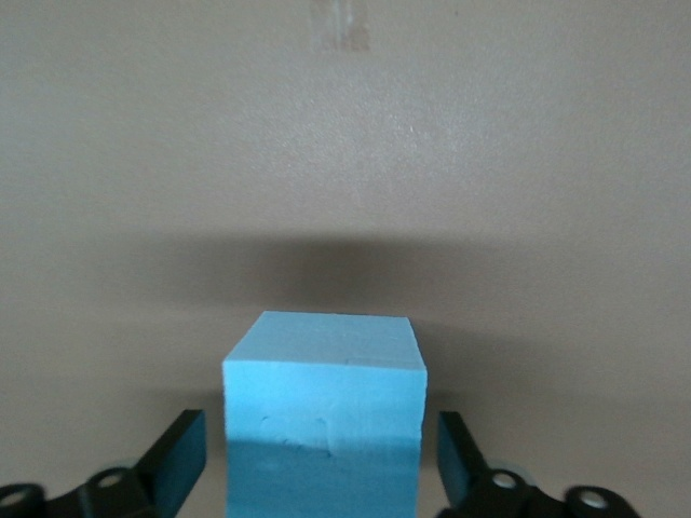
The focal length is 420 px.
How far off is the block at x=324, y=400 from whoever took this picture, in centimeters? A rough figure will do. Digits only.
12

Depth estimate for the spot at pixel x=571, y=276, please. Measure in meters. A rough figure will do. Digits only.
0.17

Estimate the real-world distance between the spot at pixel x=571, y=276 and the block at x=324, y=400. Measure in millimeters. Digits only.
112

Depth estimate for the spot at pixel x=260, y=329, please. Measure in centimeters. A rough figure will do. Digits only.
15

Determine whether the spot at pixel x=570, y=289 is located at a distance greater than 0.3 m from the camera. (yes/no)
No

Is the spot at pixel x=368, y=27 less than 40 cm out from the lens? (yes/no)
Yes

